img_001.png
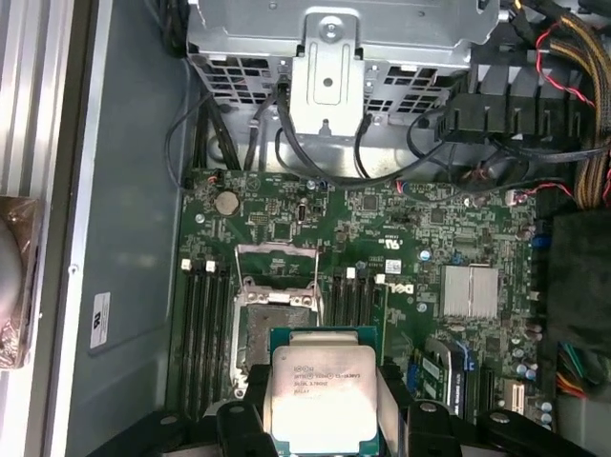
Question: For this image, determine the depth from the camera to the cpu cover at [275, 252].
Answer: 325mm

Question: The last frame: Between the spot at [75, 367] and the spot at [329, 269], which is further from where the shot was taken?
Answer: The spot at [329, 269]

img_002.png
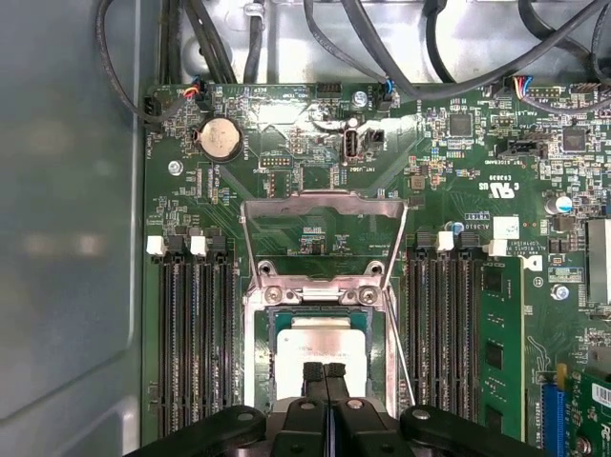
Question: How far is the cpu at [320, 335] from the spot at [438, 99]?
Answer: 129mm

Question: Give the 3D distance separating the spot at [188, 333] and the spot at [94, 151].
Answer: 94mm

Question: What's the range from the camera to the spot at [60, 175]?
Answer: 131mm

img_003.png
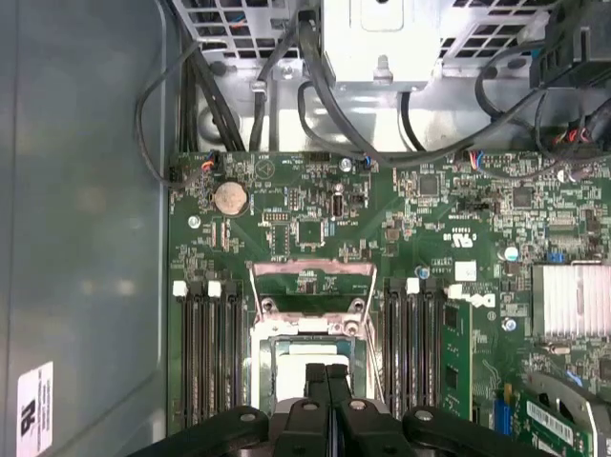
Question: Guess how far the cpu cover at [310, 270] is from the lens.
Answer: 234mm

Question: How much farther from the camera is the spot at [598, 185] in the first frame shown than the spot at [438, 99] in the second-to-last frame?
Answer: 72mm

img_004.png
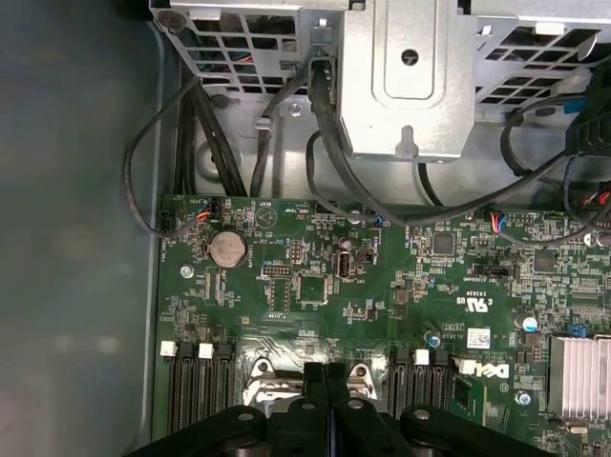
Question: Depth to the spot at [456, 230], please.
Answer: 216mm

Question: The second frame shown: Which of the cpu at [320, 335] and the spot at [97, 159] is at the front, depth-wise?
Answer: The spot at [97, 159]

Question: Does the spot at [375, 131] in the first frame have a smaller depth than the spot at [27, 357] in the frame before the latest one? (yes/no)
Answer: No

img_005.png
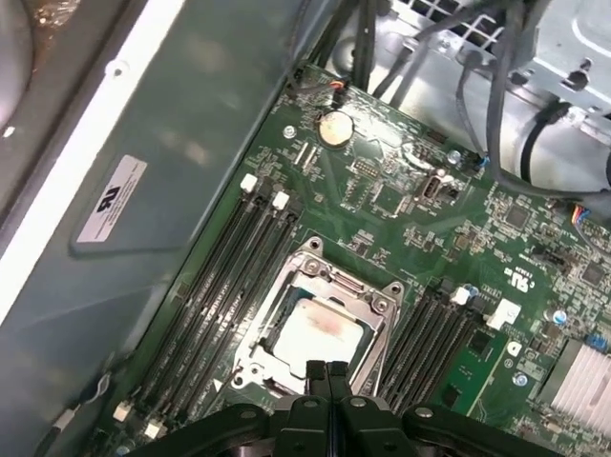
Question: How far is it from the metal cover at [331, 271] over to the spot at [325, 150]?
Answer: 73mm

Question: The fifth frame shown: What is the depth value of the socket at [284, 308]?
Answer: 224mm

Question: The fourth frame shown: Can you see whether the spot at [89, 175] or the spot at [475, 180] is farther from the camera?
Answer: The spot at [475, 180]

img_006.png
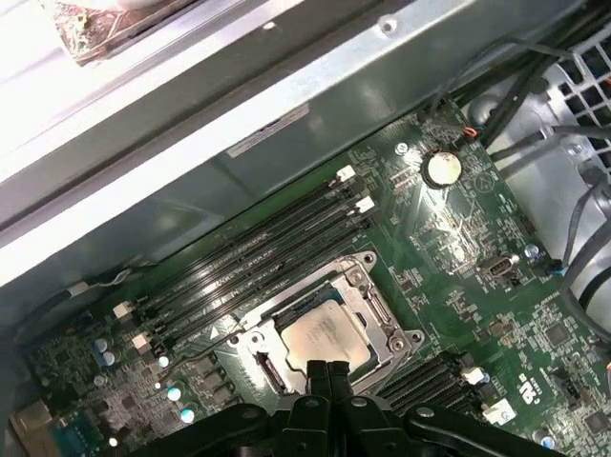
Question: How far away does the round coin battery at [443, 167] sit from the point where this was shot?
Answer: 224mm

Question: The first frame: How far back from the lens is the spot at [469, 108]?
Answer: 254mm

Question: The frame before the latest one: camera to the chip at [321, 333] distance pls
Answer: 218mm

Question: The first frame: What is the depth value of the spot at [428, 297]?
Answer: 320mm

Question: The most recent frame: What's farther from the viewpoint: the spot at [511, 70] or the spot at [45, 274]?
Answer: The spot at [511, 70]

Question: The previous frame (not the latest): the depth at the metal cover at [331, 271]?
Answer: 222mm

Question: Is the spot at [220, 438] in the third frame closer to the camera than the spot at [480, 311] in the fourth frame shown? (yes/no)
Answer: Yes

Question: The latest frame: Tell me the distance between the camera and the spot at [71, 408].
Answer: 223mm

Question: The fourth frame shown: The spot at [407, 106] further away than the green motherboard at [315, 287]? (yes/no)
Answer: No

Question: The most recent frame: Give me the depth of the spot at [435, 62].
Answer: 162mm

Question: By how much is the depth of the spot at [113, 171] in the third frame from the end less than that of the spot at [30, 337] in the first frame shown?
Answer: 177mm

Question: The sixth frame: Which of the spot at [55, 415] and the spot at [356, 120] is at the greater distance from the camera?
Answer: The spot at [55, 415]

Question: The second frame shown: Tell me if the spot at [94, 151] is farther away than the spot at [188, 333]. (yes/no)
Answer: No

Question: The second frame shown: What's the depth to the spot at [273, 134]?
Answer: 194mm

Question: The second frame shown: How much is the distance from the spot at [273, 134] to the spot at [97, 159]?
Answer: 82mm

